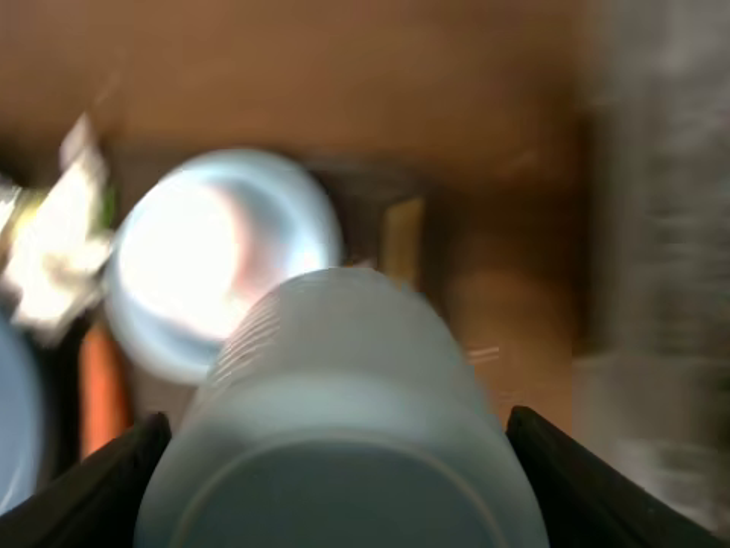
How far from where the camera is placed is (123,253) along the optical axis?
0.271m

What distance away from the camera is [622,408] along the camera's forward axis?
10.84 inches

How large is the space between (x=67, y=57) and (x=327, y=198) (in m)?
0.240

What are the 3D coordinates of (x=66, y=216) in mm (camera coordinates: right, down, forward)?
(-188, -36, 294)

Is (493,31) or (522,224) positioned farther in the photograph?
(493,31)

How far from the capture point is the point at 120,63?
1.165ft

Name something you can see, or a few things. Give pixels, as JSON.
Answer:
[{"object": "cup", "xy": [336, 366]}]

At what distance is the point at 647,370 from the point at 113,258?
0.314m

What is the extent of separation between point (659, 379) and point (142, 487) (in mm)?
277

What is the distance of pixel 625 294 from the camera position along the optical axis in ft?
0.959

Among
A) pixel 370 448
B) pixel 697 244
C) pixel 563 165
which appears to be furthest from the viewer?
pixel 563 165

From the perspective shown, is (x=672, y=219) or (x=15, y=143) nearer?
(x=672, y=219)

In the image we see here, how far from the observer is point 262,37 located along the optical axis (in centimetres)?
35.3

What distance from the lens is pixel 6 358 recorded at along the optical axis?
0.964 feet

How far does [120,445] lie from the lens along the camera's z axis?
76 millimetres

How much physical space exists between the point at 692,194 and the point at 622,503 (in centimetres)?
29.0

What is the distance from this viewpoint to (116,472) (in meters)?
0.071

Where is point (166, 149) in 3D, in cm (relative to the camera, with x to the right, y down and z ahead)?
(-14.0, -8.7, 33.6)
